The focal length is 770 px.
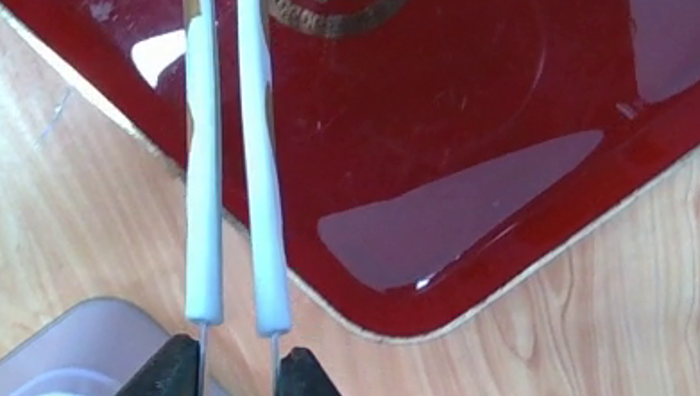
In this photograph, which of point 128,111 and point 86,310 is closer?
point 128,111

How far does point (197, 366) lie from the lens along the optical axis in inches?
4.86

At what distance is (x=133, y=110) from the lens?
0.814ft

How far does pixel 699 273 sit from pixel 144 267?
20.3 centimetres

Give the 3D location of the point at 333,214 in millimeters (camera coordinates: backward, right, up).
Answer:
(-273, -6, -6)

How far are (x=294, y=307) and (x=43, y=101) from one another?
0.117 m

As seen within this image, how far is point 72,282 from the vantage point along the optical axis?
284mm

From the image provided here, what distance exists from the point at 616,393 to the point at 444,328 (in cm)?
8.9

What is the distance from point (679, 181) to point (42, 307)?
237mm

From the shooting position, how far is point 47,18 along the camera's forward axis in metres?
0.235

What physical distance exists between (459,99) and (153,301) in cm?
13.5

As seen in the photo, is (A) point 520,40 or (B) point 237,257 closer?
(A) point 520,40

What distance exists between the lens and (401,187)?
27.0cm

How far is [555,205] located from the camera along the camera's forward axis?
270 mm

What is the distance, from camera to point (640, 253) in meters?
0.286

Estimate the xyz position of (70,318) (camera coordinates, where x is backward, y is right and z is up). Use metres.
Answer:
(-0.284, -0.108, -0.046)

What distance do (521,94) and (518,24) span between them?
0.073 ft

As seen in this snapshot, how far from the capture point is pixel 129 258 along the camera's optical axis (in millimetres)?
280

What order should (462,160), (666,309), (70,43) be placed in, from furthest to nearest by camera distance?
(666,309) > (462,160) > (70,43)

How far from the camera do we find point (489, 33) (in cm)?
24.9

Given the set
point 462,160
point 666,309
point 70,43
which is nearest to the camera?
point 70,43

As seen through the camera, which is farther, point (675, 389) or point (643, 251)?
point (675, 389)

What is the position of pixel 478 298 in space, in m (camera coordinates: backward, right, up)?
(-0.271, 0.044, -0.035)
